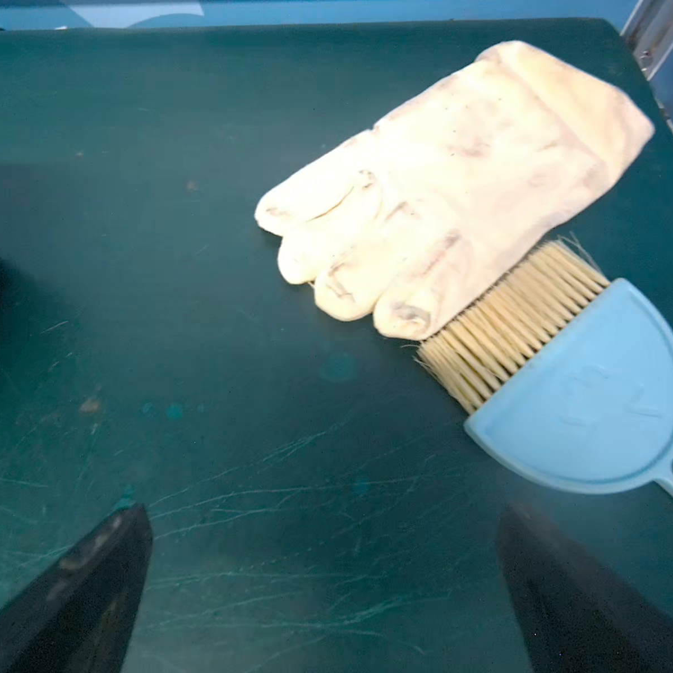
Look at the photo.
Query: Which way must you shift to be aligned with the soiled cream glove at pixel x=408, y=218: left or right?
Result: right
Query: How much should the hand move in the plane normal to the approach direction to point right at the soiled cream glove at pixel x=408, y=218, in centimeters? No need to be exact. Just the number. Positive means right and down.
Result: (5, -4)
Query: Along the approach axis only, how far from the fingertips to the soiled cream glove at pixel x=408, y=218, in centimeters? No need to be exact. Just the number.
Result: 18
